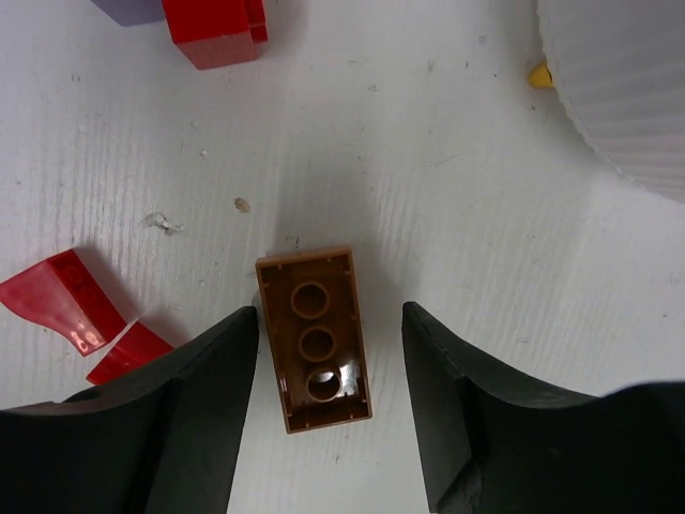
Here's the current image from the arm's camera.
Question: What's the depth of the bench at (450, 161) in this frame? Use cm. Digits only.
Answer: 14.9

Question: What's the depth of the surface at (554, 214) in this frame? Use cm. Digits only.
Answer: 15.9

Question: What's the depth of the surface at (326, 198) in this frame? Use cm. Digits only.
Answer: 14.6

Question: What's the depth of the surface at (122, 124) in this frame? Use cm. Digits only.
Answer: 13.2

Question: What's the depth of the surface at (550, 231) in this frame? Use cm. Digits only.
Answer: 16.0

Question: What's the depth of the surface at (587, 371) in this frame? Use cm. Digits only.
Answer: 17.7

